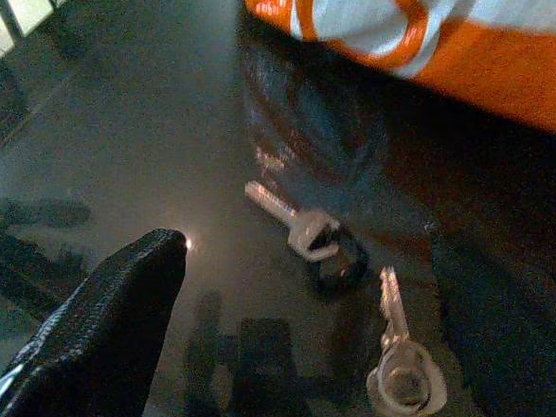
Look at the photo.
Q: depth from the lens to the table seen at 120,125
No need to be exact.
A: 0.19 m
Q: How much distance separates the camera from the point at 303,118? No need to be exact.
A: 0.20 m
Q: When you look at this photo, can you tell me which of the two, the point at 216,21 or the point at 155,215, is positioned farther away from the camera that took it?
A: the point at 216,21
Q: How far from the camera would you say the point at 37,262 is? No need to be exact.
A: 0.17 m
